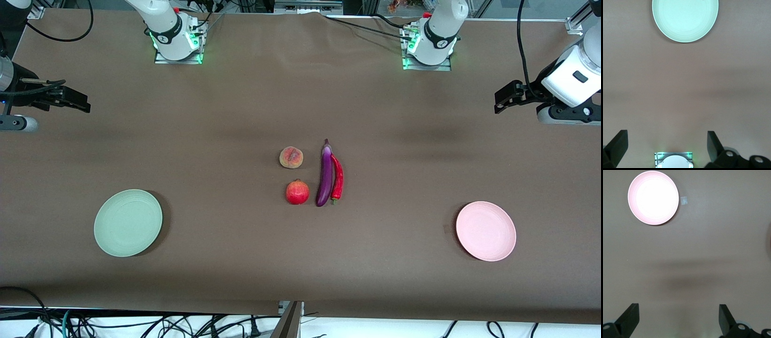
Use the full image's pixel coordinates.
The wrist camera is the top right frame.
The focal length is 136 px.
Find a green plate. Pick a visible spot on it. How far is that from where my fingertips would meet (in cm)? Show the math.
Where the fingertips would meet: pixel (668, 133), depth ≈ 16.4 cm
Green plate: pixel (684, 19), depth ≈ 48.3 cm
Ahead = object depth − fingertip depth = 48.3 − 16.4 = 31.9 cm
Right of the fingertips ≈ 3.6 cm
Down from the fingertips ≈ -29.3 cm
Distance = √(ahead² + right² + down²) = √(31.9² + 3.6² + (-29.3)²) = 43.5 cm
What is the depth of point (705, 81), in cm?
56.4
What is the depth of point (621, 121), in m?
0.623
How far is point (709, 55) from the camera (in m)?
0.529
